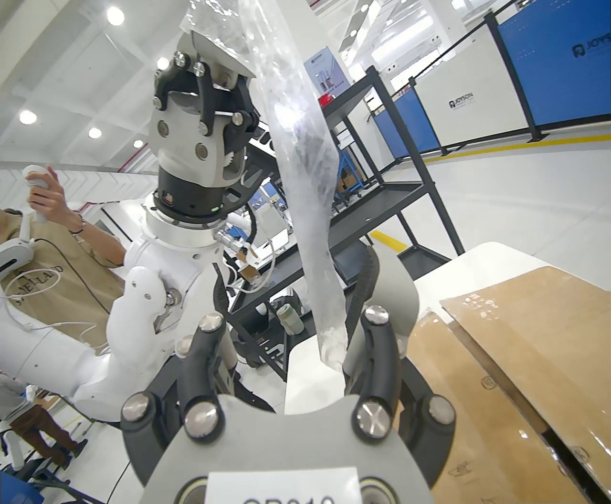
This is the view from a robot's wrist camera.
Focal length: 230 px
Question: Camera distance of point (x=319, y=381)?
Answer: 0.51 m

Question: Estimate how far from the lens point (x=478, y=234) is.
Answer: 1.38 m

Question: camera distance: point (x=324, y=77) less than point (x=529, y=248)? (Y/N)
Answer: N

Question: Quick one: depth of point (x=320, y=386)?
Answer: 0.50 m

